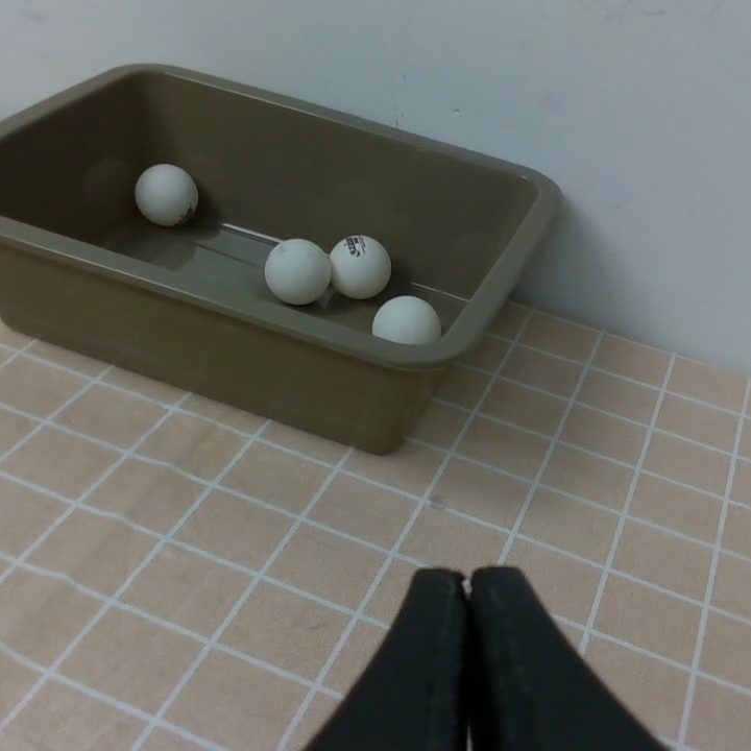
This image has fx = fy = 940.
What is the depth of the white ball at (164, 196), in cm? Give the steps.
True size: about 3.9 cm
Edge pixels: (145, 216), (187, 174)
Size in the image = sqrt((187 - 145)^2 + (216 - 174)^2) = 59 px
Depth = focal length * true size / size in the image = 940 * 3.9 / 59 = 62.1 cm
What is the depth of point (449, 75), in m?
0.572
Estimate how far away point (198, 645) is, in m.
0.390
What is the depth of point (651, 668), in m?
0.413
